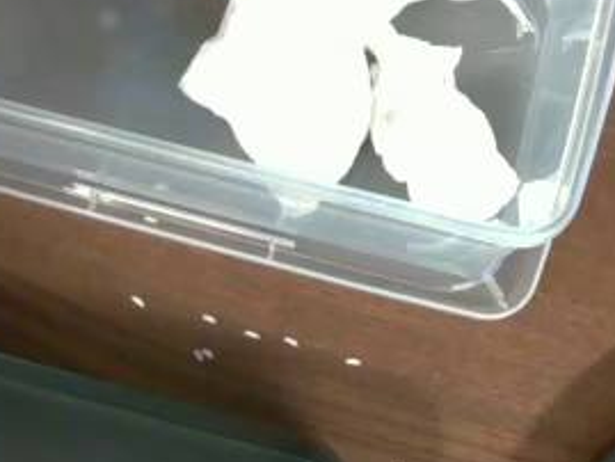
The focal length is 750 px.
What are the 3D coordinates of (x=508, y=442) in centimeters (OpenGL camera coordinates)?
(8.7, -9.1, -31.0)

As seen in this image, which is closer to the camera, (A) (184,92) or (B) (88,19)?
(A) (184,92)

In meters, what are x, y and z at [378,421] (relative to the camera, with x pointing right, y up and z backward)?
(0.031, -0.083, -0.317)

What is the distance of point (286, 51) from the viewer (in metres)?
0.32

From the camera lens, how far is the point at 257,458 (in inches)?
12.35

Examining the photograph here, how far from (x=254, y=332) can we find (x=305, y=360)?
2.6 cm

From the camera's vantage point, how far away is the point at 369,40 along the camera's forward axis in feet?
1.08

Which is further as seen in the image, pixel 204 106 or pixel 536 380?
pixel 204 106

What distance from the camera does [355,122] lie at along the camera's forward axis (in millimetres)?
324

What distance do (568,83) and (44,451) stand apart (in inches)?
10.35

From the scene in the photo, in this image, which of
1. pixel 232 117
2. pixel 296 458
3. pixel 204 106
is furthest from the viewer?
pixel 204 106

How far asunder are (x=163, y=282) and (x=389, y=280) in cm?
10.2

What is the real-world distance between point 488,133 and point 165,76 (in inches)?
6.29

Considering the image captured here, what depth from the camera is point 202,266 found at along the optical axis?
13.49 inches

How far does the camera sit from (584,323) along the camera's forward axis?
32.4cm

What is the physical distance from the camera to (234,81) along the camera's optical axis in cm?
32.7

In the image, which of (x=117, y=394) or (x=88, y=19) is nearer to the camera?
(x=117, y=394)

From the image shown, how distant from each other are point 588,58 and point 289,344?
0.559ft

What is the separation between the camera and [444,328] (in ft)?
1.07

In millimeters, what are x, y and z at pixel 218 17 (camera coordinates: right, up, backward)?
(-43, 106, -379)

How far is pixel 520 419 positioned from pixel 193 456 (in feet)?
0.46

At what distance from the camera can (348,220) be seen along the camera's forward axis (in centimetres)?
30.8

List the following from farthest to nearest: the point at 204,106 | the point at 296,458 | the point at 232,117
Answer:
the point at 204,106 > the point at 232,117 > the point at 296,458
